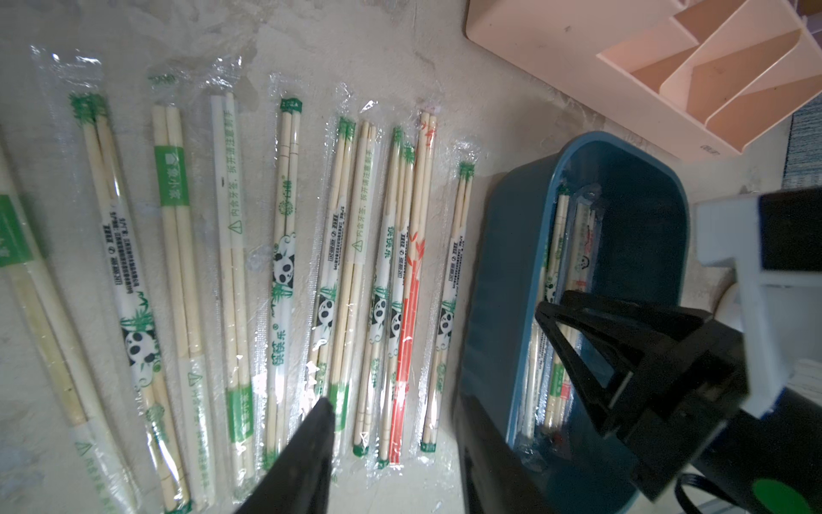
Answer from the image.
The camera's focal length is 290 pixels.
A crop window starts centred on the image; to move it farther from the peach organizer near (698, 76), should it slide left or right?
left
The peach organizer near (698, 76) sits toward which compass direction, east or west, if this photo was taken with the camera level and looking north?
east
